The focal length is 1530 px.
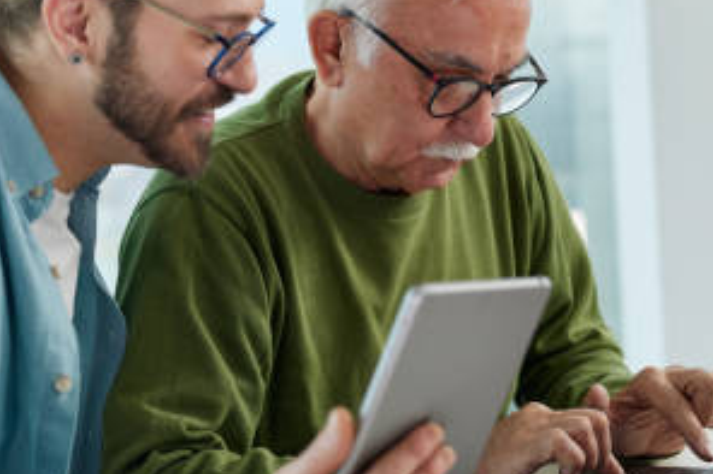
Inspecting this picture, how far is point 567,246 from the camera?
2.19m

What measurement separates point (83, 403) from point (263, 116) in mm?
477

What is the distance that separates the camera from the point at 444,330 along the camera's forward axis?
112cm

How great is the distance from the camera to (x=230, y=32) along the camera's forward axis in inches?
60.0

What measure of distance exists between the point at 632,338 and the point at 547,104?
26.7 inches

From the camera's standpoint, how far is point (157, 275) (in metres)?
1.66

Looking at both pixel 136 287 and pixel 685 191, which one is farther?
pixel 685 191

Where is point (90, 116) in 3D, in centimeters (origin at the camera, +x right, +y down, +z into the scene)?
(-26, -12, 152)

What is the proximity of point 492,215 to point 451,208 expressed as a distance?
0.10m

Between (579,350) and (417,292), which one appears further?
(579,350)

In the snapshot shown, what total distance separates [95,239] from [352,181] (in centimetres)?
39

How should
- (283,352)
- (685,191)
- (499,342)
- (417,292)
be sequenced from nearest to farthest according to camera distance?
(417,292) → (499,342) → (283,352) → (685,191)

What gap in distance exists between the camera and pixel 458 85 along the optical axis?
183 centimetres

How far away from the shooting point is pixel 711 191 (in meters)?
3.46

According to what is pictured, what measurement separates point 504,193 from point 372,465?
1058mm

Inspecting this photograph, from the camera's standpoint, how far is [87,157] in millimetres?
1561

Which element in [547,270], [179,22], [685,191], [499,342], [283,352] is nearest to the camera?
[499,342]

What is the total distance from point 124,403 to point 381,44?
0.57 m

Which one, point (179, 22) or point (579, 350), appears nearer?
point (179, 22)

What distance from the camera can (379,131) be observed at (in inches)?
73.2

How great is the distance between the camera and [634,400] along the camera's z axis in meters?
1.76

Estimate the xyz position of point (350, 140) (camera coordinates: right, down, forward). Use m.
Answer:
(-0.01, -0.12, 1.89)

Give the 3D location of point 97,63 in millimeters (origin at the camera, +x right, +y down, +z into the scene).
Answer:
(-254, -170, 1497)
